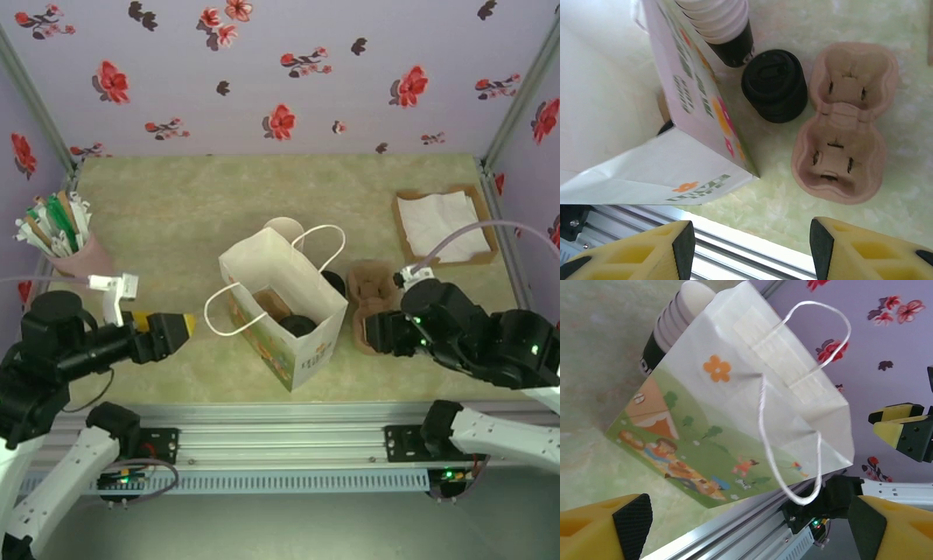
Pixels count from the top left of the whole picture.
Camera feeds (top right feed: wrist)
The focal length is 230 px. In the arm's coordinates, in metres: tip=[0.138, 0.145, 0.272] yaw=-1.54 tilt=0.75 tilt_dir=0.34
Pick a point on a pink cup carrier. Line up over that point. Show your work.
Pink cup carrier: pixel (846, 123)
Going straight down, the gripper lands at: (800, 209)
Error right in the image ≈ 0.069 m
Error up in the image ≈ 0.105 m
Image right, in the arm's axes = (cos(yaw), sin(yaw)) = (cos(-1.54), sin(-1.54)) = (0.031, -1.000)
Image up, in the arm's axes = (-sin(yaw), cos(yaw)) = (1.000, 0.031)
Move = error right × image right + error up × image up = 0.069 × (0.031, -1.000) + 0.105 × (1.000, 0.031) = (0.107, -0.066) m
Goal = tip + move = (0.138, 0.145) + (0.107, -0.066) = (0.245, 0.079) m
Length of the move = √(0.107² + (-0.066)²) = 0.126 m
Lined up to begin with (within 0.02 m)? 0.126 ≥ 0.02, so no
